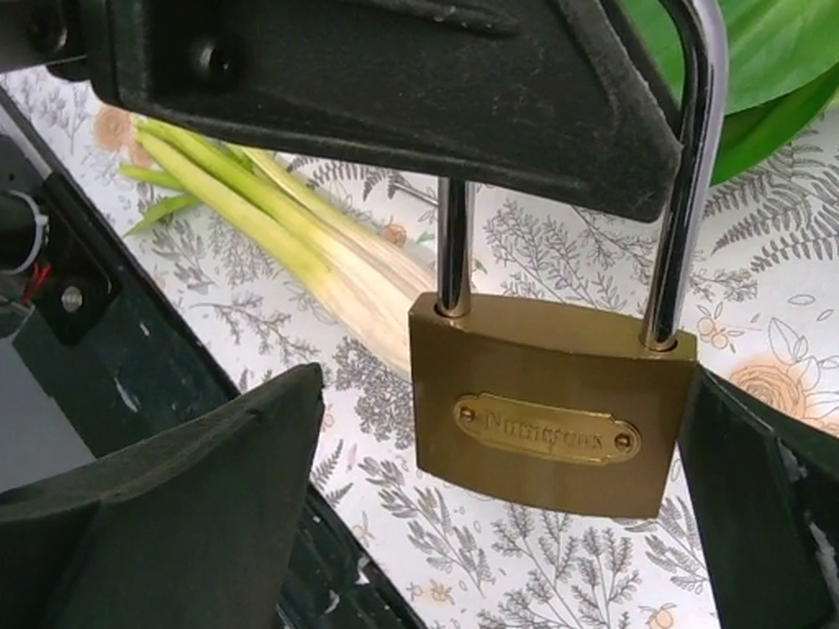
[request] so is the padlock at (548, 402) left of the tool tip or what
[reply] No
